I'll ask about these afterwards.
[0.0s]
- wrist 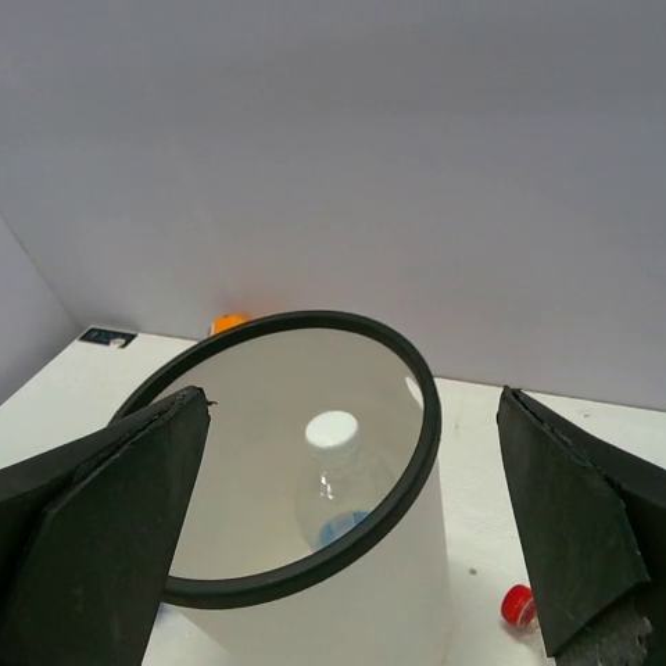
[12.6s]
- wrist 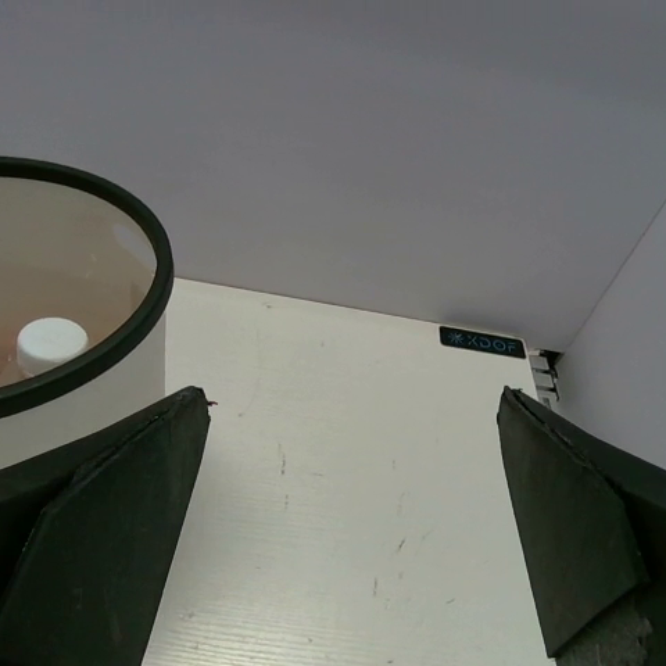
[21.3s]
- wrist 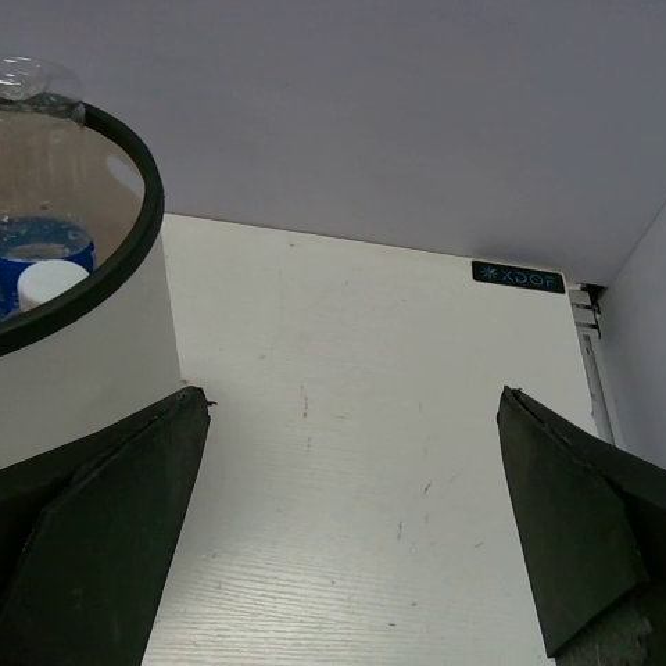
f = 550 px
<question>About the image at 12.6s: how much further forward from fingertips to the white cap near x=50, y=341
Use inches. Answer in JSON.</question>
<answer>{"result_in": 3.3}</answer>
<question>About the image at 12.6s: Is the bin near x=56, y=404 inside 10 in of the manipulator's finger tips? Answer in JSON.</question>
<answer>{"result": true}</answer>
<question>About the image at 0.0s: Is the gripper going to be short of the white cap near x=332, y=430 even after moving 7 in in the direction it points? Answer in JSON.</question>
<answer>{"result": false}</answer>
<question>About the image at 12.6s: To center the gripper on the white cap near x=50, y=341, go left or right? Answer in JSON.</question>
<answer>{"result": "left"}</answer>
